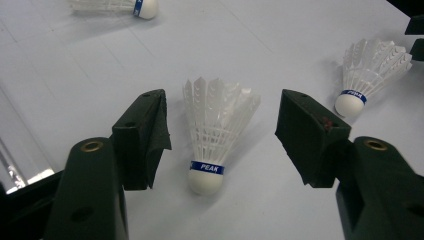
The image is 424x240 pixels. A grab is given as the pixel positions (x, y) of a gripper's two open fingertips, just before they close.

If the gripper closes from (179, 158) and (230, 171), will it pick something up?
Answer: Yes

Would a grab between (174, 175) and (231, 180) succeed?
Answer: Yes

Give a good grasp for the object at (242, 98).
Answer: [[171, 108], [257, 127]]

